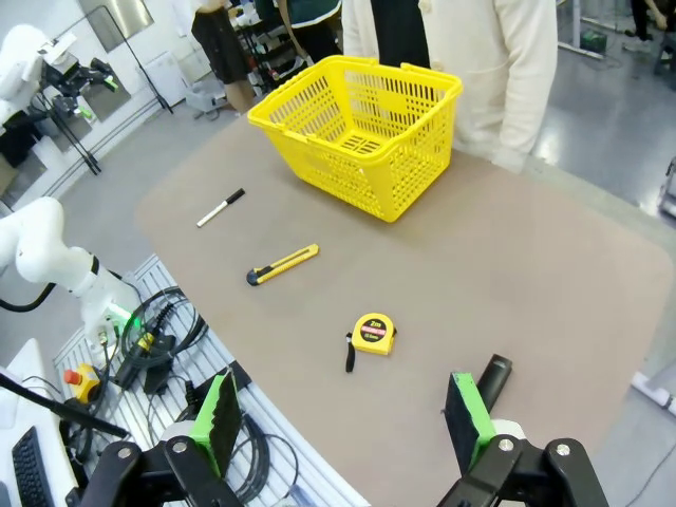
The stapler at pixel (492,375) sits 44.1 cm from the camera.
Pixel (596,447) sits 37.1 cm from the camera.
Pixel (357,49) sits 84.6 cm from the camera.
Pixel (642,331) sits 43.2 cm from the camera.
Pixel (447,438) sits 44.6 cm from the camera.
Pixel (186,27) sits 362.0 cm from the camera.
